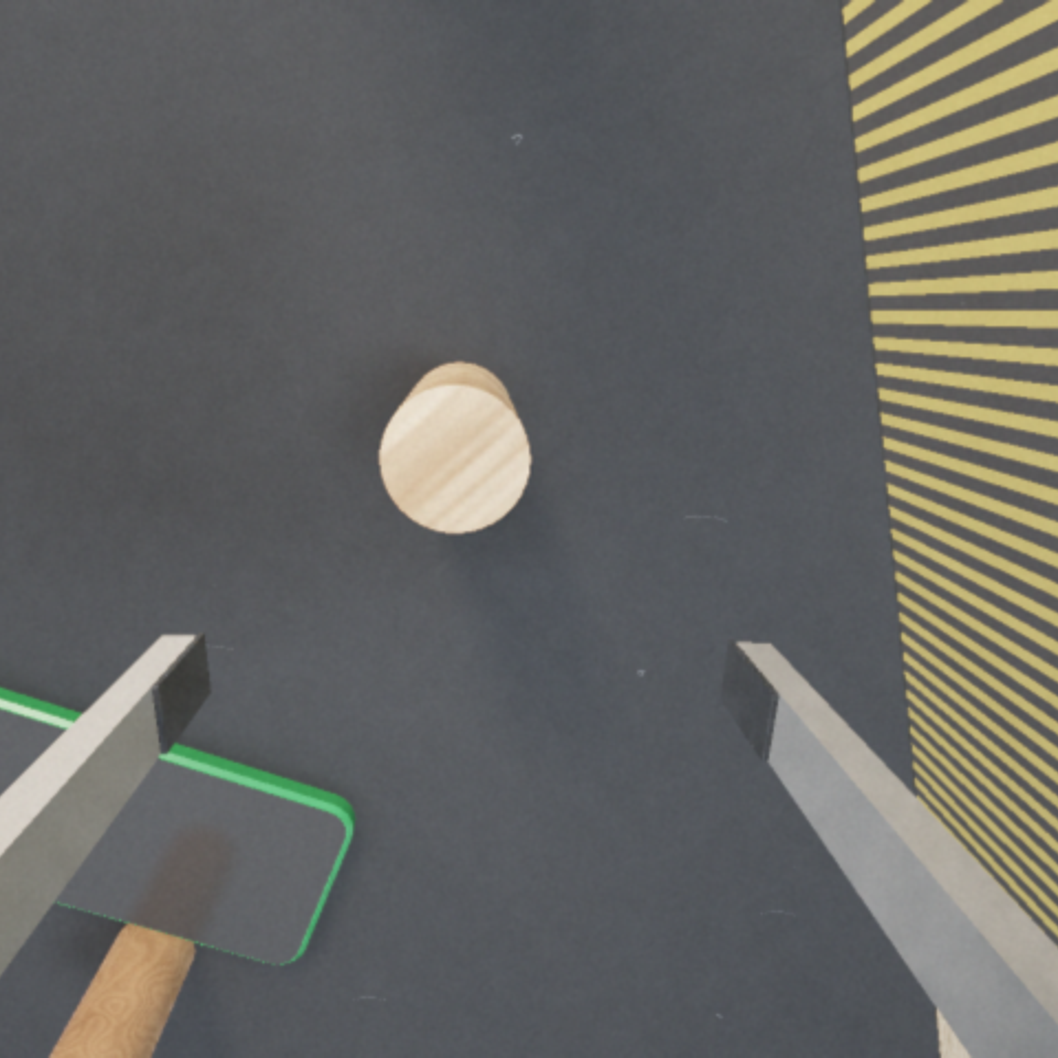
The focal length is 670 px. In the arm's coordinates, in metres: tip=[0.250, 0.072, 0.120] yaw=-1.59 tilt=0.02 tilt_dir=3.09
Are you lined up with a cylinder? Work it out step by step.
Cylinder: pixel (455, 450)
Going straight down, the gripper lands at: (468, 516)
Gap right in the picture: about -0.004 m
Gap up in the picture: about 0.033 m
Picture right, in the arm's axes = (cos(yaw), sin(yaw)) = (cos(-1.59), sin(-1.59)) = (-0.019, -1.000)
Picture up, in the arm's axes = (-sin(yaw), cos(yaw)) = (1.000, -0.019)
Move = gap right * picture right + gap up * picture up = -0.004 * (-0.019, -1.000) + 0.033 * (1.000, -0.019) = (0.033, 0.003) m
Goal = tip + move = (0.250, 0.072) + (0.033, 0.003) = (0.283, 0.075) m
Length of the move = sqrt(0.033^2 + 0.003^2) = 0.033 m
Lined up (within 0.02 m)? 0.033 >= 0.02, so no
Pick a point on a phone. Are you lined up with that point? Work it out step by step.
Phone: pixel (159, 854)
Going straight down, the gripper lands at: (468, 516)
Gap right in the picture: about -0.106 m
Gap up in the picture: about -0.121 m
Picture right, in the arm's axes = (cos(yaw), sin(yaw)) = (cos(-1.59), sin(-1.59)) = (-0.019, -1.000)
Picture up, in the arm's axes = (-sin(yaw), cos(yaw)) = (1.000, -0.019)
Move = gap right * picture right + gap up * picture up = -0.106 * (-0.019, -1.000) + (-0.121) * (1.000, -0.019) = (-0.119, 0.108) m
Goal = tip + move = (0.250, 0.072) + (-0.119, 0.108) = (0.131, 0.180) m
Length of the move = sqrt((-0.119)^2 + 0.108^2) = 0.161 m
Lined up (within 0.02 m)? 0.161 >= 0.02, so no
